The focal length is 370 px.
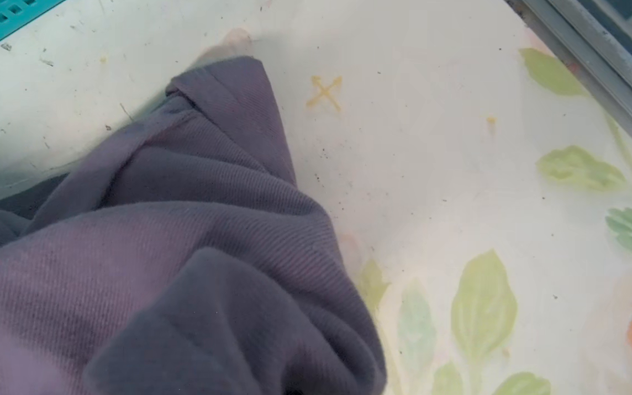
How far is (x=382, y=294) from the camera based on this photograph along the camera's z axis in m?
0.209

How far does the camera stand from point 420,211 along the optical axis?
0.217 metres

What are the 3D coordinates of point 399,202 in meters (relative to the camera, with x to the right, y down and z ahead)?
(0.046, 0.003, 0.219)

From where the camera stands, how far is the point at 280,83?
0.232 m

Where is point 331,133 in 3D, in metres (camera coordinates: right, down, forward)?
(0.009, -0.035, 0.226)

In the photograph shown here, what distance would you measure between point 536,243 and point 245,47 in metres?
0.199

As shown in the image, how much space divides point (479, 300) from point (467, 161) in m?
0.072

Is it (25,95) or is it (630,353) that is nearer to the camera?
(630,353)

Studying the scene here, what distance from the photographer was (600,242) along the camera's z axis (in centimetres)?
21.4

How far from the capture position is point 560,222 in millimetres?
216

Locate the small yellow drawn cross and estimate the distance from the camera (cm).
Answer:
[324, 93], 23.1 cm

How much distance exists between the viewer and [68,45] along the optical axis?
0.782 feet

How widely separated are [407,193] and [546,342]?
97 millimetres

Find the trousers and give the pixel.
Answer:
[92, 311]

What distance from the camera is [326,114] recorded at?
228 mm

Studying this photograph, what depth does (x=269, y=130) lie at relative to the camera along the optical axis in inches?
8.43

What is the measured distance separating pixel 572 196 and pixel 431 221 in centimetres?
7.5

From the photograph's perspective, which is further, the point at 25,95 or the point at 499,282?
the point at 25,95
